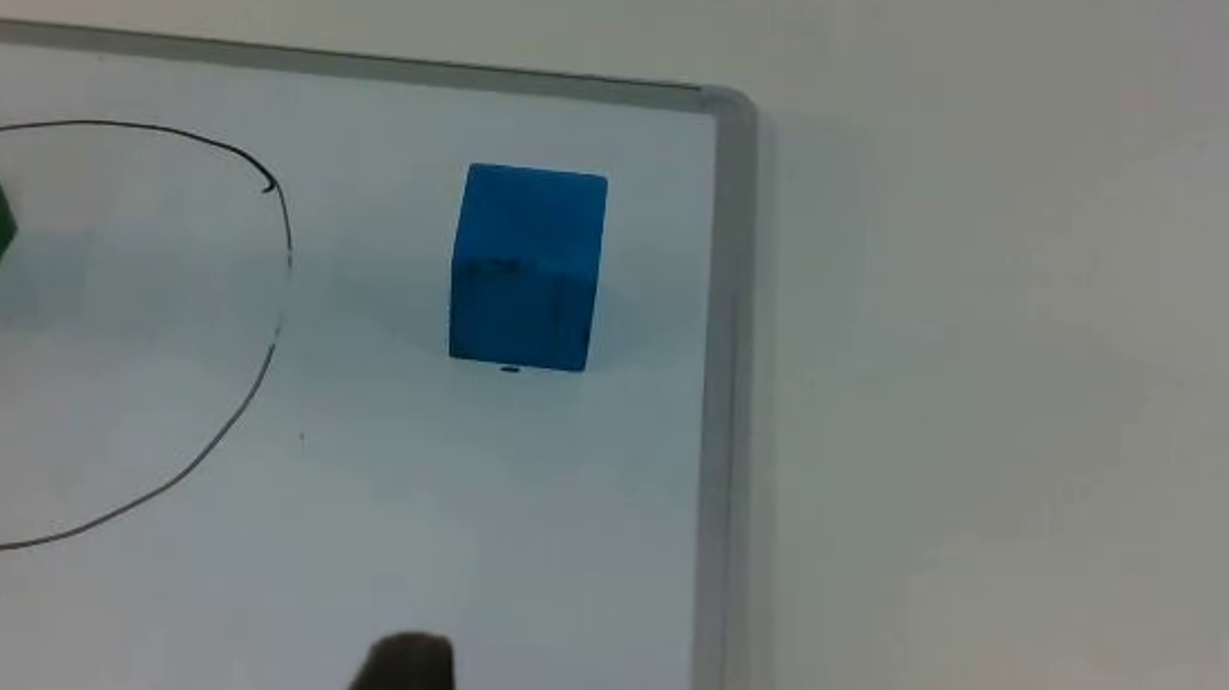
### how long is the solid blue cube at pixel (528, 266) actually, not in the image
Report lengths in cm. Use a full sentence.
The estimate for the length of the solid blue cube at pixel (528, 266) is 7.1 cm.

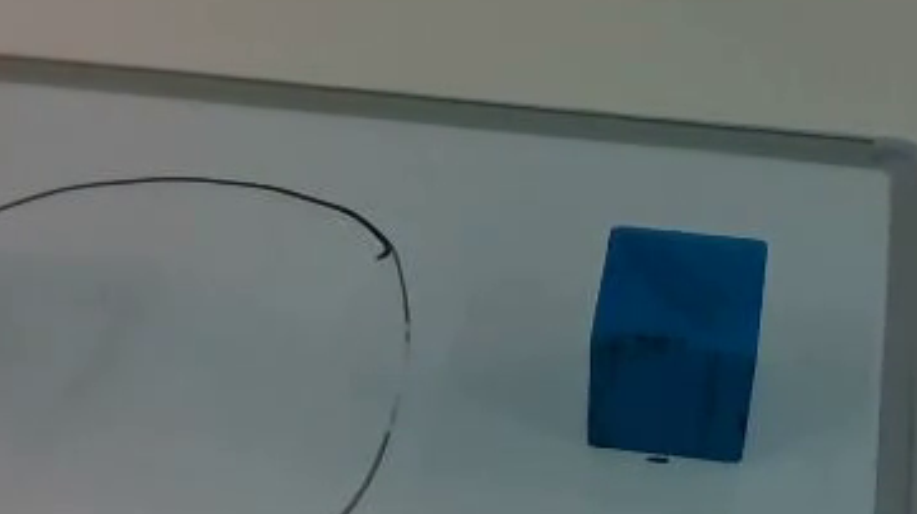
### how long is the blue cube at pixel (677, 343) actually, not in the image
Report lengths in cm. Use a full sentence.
The estimate for the length of the blue cube at pixel (677, 343) is 7.1 cm.

